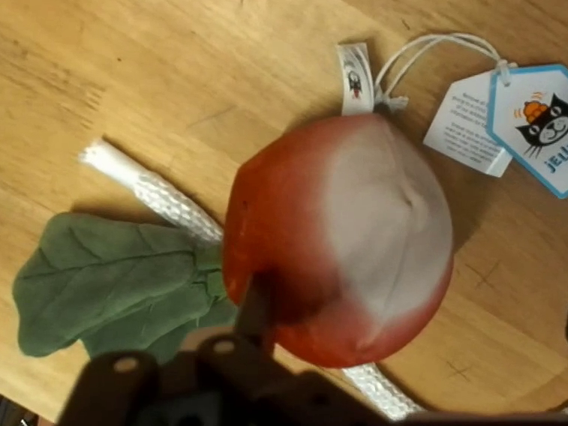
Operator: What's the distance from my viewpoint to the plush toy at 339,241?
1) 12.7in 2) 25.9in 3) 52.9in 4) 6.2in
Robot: 4) 6.2in
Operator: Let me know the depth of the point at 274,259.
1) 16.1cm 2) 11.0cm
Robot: 1) 16.1cm
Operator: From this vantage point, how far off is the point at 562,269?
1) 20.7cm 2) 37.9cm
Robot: 1) 20.7cm
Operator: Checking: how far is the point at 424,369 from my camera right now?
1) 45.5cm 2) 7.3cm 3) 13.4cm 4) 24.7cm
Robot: 4) 24.7cm
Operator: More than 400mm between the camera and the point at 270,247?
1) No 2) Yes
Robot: 1) No
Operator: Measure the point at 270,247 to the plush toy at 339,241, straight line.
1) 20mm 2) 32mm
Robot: 1) 20mm
